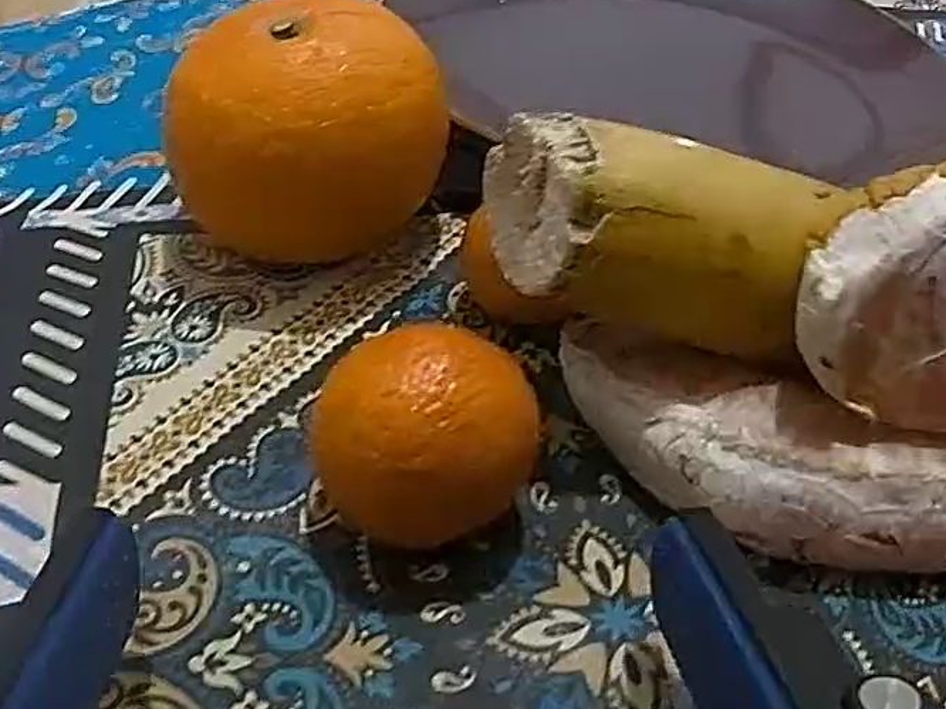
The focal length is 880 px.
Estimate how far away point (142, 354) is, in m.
0.180
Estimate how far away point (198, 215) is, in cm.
18.9
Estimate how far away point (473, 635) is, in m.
0.131
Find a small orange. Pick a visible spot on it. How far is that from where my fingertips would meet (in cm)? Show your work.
Where the fingertips would meet: at (396, 523), depth ≈ 13.1 cm
Small orange: at (425, 435), depth ≈ 12.7 cm
Forward = object depth − fingertip depth = 12.7 − 13.1 = -0.4 cm
Right of the fingertips ≈ 0.4 cm
Down from the fingertips ≈ -1.4 cm
Total distance = √(forward² + right² + down²) = √((-0.4)² + 0.4² + (-1.4)²) = 1.5 cm
